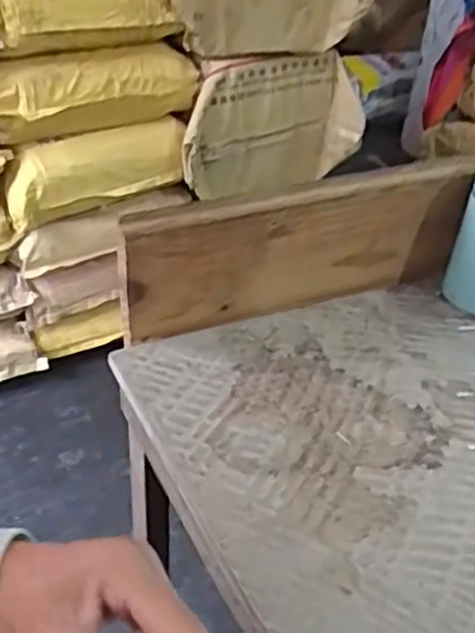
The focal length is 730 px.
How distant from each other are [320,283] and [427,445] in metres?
0.17

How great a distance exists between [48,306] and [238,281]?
1.04 m

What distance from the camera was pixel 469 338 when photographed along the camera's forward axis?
1.860ft

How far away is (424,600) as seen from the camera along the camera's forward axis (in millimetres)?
375

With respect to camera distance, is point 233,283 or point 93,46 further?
point 93,46

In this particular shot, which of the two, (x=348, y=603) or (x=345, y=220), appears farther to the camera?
(x=345, y=220)

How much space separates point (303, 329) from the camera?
21.95 inches

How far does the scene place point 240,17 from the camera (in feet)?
4.47

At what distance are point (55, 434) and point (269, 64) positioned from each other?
2.806 ft

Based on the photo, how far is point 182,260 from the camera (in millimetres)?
506

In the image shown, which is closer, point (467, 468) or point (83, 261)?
point (467, 468)

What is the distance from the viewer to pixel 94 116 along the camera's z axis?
1385 mm

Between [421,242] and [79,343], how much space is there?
1.10 meters

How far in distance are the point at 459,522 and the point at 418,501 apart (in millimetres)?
25

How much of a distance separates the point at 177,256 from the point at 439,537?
0.797ft

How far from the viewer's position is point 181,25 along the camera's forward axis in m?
1.35

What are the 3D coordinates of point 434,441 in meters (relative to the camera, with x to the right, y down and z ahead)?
(0.125, 0.081, 0.472)

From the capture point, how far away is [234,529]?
1.312 ft

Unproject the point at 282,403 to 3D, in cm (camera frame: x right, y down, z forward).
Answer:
(3.0, 5.9, 48.8)

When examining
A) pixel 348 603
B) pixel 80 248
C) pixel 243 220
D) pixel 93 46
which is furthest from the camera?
pixel 80 248

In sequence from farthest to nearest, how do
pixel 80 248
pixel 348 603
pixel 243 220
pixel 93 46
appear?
pixel 80 248
pixel 93 46
pixel 243 220
pixel 348 603

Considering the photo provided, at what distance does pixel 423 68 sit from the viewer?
2.40 m

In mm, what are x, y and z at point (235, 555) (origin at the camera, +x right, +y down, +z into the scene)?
(-1, 129, 386)
